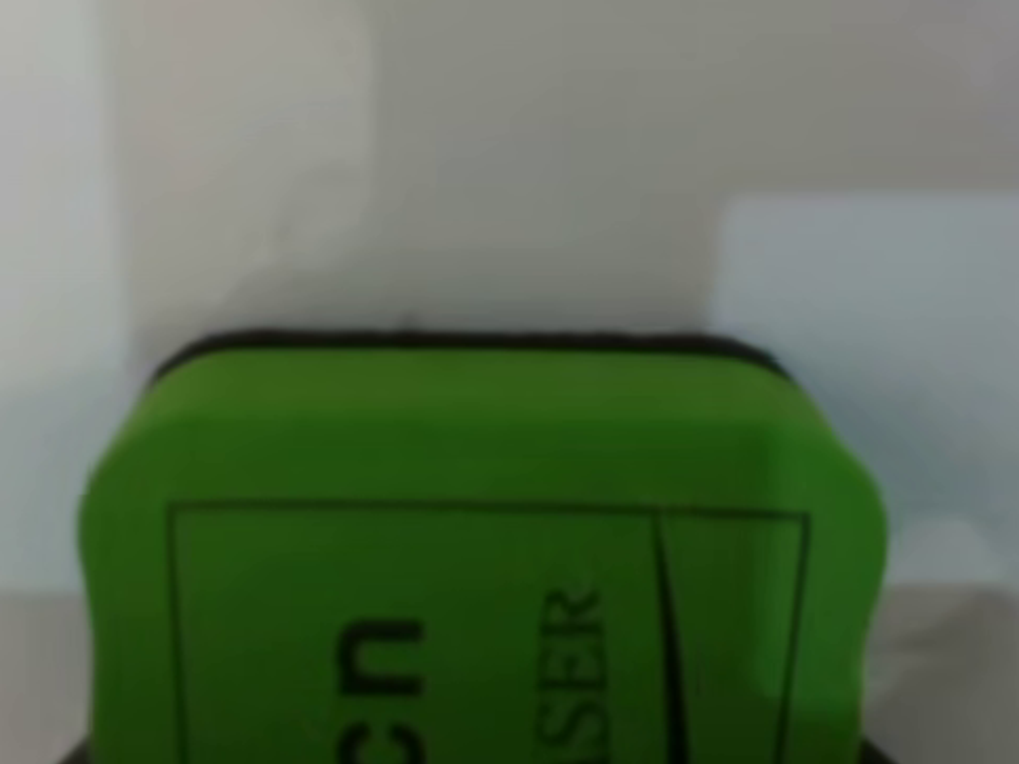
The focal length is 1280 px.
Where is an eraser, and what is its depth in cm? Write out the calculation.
Location: (481, 670)
Edge pixels: (95, 650), (862, 650)
Apparent size = 862 - 95 = 767 px
True size ~ 5.5 cm
Distance from the camera = focal length * true size / apparent size = 1280 * 5.5 / 767 = 9.2 cm
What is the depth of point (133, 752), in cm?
9.5
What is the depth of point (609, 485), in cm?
8.9
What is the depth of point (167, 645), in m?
0.093
